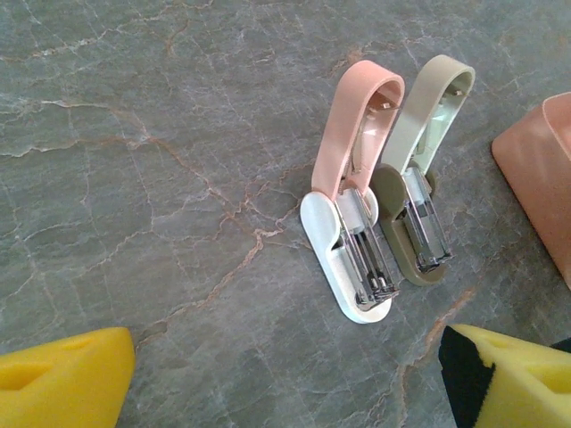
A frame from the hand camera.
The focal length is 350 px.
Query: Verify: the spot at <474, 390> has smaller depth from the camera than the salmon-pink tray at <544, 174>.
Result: Yes.
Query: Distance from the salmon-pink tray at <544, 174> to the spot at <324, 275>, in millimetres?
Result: 181
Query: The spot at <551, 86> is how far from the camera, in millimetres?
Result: 363
